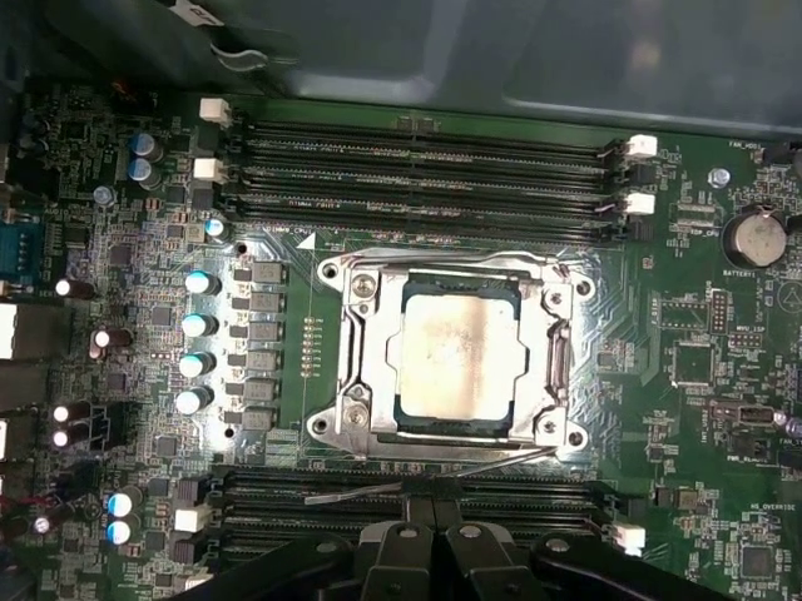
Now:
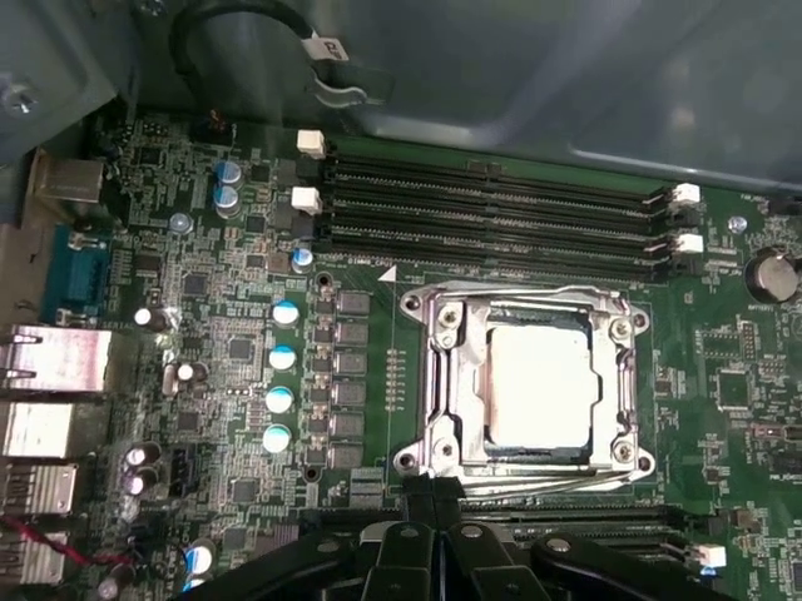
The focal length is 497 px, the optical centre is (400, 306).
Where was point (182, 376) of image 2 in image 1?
[99, 342]
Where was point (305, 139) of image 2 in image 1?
[207, 108]
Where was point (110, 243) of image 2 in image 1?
[43, 217]
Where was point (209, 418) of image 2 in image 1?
[135, 380]
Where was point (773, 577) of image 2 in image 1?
[718, 560]
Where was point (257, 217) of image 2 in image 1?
[177, 187]
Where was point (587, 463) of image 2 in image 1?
[505, 436]
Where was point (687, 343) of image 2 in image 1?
[640, 313]
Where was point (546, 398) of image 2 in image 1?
[464, 370]
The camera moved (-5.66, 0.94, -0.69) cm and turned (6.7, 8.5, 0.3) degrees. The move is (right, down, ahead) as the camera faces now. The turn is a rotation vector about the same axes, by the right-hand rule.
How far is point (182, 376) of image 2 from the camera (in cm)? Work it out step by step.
In image 1: (99, 342)
Lens distortion: small
Corrected for the turn = (99, 342) rotated by (-6.7, -8.5, -0.3) degrees = (-19, 411)
Disparity in x = -19 - 182 = -201 px
Pixels from centre = -19 - 400 = -419 px
Depth = (focal length × move right - pixels from centre × move ahead) / disparity = (497 × (-5.66) - (-419) × (-0.69)) / (-201) = (-2813.02 - 289.11) / (-201) = -3102.13 / (-201) = 15.4 cm
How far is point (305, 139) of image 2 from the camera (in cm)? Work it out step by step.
In image 1: (207, 108)
Lens distortion: small
Corrected for the turn = (207, 108) rotated by (-6.7, -8.5, -0.3) degrees = (125, 162)
Disparity in x = 125 - 305 = -180 px
Pixels from centre = 125 - 400 = -275 px
Depth = (focal length × move right - pixels from centre × move ahead) / disparity = (497 × (-5.66) - (-275) × (-0.69)) / (-180) = (-2813.02 - 189.75) / (-180) = -3002.77 / (-180) = 16.7 cm
